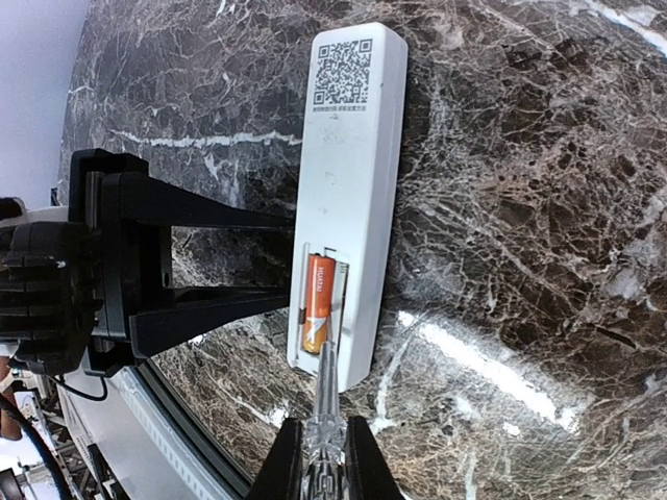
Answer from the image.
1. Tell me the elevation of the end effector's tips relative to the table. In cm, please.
approx. 6.3cm
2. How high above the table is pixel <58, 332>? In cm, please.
approx. 12.0cm
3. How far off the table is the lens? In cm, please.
approx. 13.2cm
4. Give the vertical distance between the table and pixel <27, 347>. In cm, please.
approx. 12.7cm
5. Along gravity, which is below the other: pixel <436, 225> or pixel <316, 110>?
pixel <436, 225>
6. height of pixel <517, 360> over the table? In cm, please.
approx. 0.0cm
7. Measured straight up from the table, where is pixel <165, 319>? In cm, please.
approx. 6.6cm
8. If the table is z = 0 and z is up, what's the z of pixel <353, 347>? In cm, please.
approx. 1.9cm
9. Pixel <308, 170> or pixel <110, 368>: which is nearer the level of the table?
pixel <308, 170>
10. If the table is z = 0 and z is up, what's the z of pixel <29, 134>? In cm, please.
approx. 5.4cm
